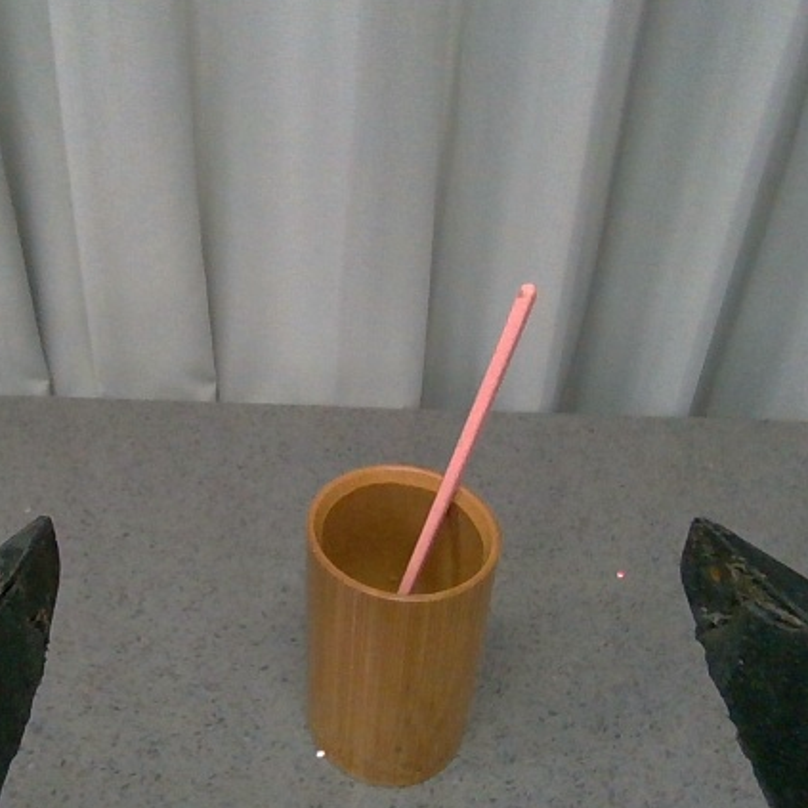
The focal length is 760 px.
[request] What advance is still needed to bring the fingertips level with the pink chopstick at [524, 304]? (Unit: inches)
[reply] The remaining forward travel before the fingers are even with the pink chopstick at [524, 304] is 8.6in.
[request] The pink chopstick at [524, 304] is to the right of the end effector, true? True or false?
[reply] true
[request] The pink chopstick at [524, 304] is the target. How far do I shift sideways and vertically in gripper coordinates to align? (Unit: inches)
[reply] In the gripper's own frame, pointing the fingers straight at the pink chopstick at [524, 304] calls for a shift of 3.5in to the right and 2.7in down.
